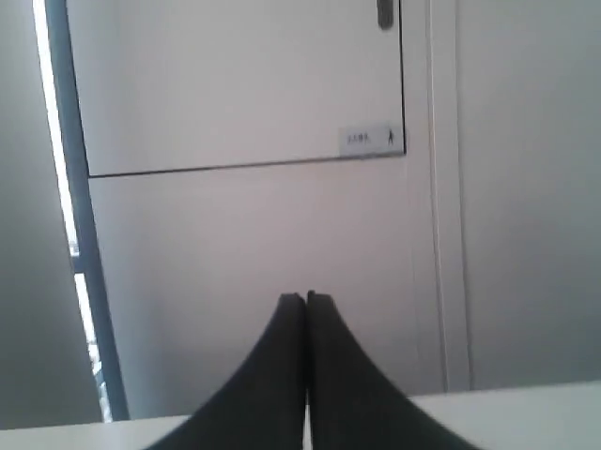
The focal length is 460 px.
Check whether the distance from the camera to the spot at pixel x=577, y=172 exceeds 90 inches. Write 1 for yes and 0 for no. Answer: 0
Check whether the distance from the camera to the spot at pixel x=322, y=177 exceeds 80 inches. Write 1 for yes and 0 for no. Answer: 0
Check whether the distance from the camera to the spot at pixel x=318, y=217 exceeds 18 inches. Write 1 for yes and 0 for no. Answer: 1
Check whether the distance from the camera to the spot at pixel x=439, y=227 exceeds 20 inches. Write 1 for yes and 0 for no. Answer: 1
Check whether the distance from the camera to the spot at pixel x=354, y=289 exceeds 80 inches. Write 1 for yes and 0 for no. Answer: 0
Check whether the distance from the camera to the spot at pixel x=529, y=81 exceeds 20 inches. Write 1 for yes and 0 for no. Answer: 1
